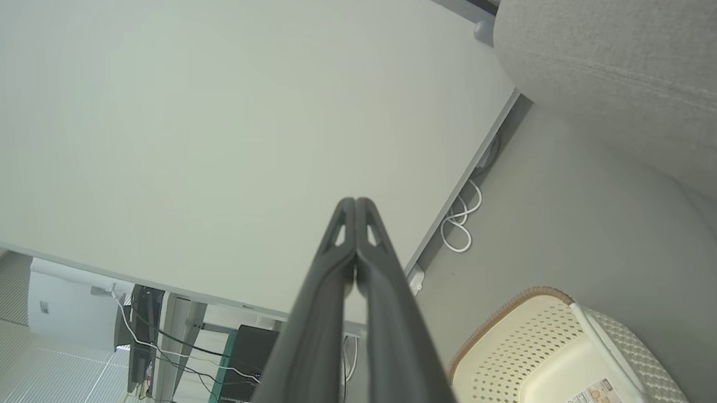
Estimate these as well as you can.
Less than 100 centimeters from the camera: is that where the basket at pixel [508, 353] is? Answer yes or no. Yes
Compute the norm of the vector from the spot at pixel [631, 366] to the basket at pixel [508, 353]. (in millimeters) Just about 238 millimeters.
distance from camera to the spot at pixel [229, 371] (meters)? Looks like 1.721 meters.
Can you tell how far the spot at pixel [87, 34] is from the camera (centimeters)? The depth is 56.5 centimeters.
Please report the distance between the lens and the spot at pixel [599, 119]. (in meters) It's roughly 0.250 meters from the lens.
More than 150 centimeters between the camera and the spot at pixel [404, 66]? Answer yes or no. No
